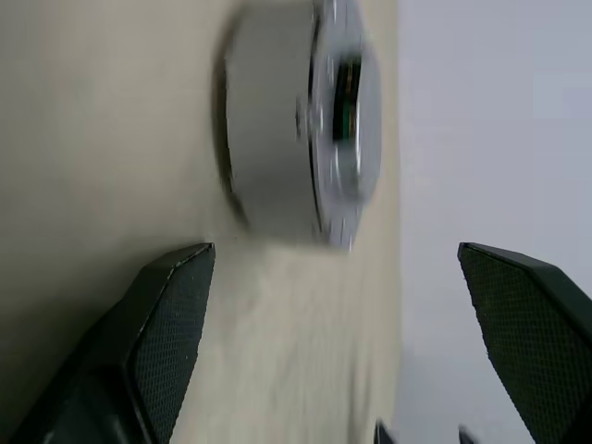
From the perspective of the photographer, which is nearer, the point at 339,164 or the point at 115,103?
the point at 115,103

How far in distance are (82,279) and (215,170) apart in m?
0.050

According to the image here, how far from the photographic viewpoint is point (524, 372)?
72 mm

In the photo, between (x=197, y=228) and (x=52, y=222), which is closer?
(x=52, y=222)

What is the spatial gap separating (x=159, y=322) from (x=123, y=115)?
4.5cm

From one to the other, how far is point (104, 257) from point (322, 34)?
0.079 meters

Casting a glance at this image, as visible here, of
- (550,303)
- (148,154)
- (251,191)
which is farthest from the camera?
(251,191)

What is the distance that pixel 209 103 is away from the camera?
10.5 cm

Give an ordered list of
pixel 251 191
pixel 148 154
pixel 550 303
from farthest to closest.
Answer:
pixel 251 191 > pixel 148 154 > pixel 550 303

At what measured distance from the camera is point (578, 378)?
0.061 m

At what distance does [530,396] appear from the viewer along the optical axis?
71 millimetres

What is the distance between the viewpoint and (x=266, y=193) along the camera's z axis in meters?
0.110

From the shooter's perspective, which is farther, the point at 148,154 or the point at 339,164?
the point at 339,164

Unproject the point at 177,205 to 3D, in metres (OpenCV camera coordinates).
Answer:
(-0.031, -0.005, 0.096)

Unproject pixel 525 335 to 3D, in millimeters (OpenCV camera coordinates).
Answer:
(46, 22, 72)

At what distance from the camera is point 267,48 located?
0.330 feet

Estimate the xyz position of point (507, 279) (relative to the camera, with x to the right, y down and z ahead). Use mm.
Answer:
(46, 12, 79)

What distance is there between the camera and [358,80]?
10.8 centimetres

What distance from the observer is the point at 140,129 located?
83mm

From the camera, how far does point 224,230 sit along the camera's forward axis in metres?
0.118

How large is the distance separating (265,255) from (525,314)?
9.5cm

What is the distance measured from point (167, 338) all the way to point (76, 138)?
0.138 ft
